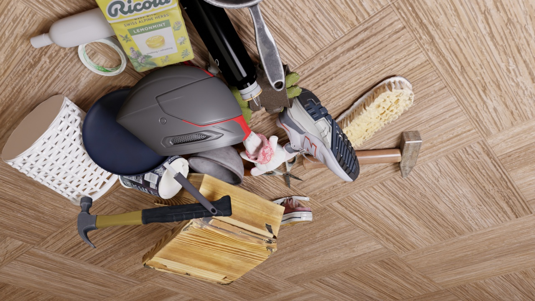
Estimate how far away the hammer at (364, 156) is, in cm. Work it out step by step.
Edges: (303, 167), (421, 139)
True size across the view ≈ 32.5 cm
Size in the image = √((421 - 303)² + (167 - 139)²) = 121 px
Focal length ≈ 380 px
Distance from the camera = focal length × true size / size in the image = 380 × 32.5 / 121 = 102.1 cm
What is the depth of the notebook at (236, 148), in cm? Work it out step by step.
Edges: (182, 155), (251, 175)
True size across the view ≈ 19.1 cm
Size in the image = √((251 - 182)² + (175 - 155)²) = 72 px
Distance from the camera = focal length × true size / size in the image = 380 × 19.1 / 72 = 100.8 cm
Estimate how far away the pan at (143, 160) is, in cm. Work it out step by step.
Edges: (122, 88), (214, 215)
True size across the view ≈ 34.2 cm
Size in the image = √((214 - 122)² + (215 - 88)²) = 157 px
Distance from the camera = focal length × true size / size in the image = 380 × 34.2 / 157 = 82.8 cm
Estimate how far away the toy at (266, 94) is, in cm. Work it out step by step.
Edges: (238, 103), (298, 74)
True size across the view ≈ 14.1 cm
Size in the image = √((298 - 238)² + (103 - 74)²) = 67 px
Distance from the camera = focal length × true size / size in the image = 380 × 14.1 / 67 = 80.0 cm
